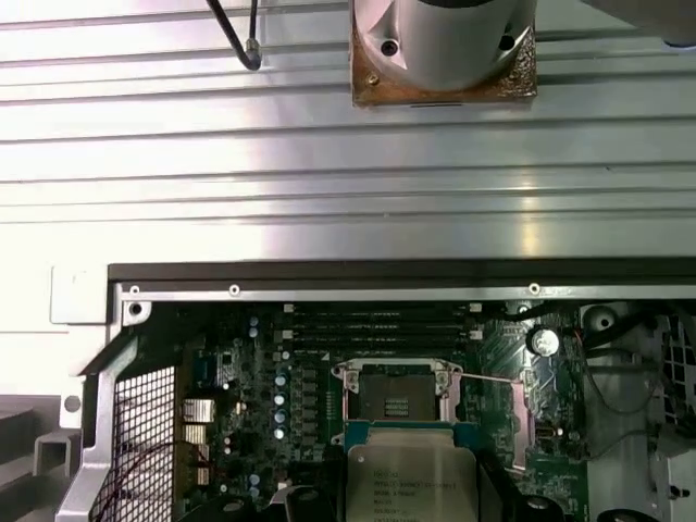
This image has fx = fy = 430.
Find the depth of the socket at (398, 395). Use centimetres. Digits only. 33.4
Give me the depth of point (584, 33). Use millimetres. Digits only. 369
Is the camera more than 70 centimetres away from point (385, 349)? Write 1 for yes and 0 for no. 0
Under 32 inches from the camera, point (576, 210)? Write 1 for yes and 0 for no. 1
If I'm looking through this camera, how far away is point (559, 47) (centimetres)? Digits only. 37.0
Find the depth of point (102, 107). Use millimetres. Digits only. 401
